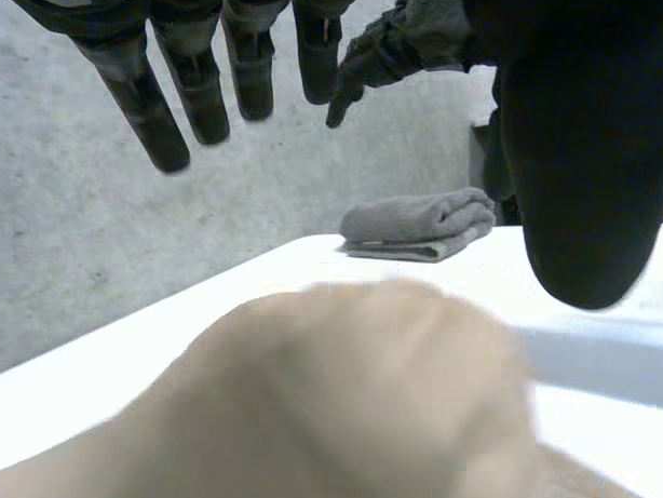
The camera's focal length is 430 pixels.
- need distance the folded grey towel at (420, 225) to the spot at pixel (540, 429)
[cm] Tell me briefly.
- roughly 36.6 cm
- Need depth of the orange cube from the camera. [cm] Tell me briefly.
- The camera can't see the orange cube from here.
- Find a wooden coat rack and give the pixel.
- I can't tell, because I don't see any wooden coat rack.
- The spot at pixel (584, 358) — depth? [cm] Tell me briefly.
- About 30.5 cm from the camera.
